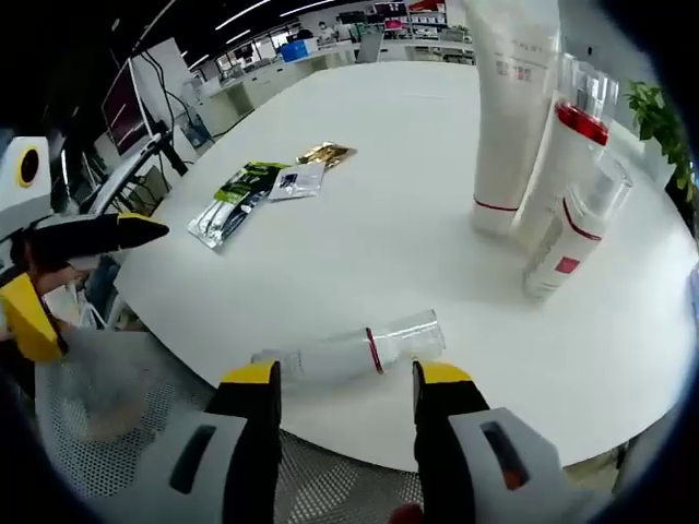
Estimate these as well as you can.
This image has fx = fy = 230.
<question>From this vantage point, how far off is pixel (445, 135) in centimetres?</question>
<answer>Maybe 27.1cm.</answer>
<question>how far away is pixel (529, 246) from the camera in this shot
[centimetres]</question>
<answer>Pixel (529, 246) sits about 15.0cm away.</answer>
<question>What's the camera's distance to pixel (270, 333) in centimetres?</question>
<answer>Maybe 17.1cm.</answer>
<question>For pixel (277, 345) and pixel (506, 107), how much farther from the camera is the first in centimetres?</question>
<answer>It's 7.7cm farther away.</answer>
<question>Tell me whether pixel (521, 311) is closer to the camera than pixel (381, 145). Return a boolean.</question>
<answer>True</answer>
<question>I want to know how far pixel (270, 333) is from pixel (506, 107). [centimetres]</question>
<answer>~22.9cm</answer>
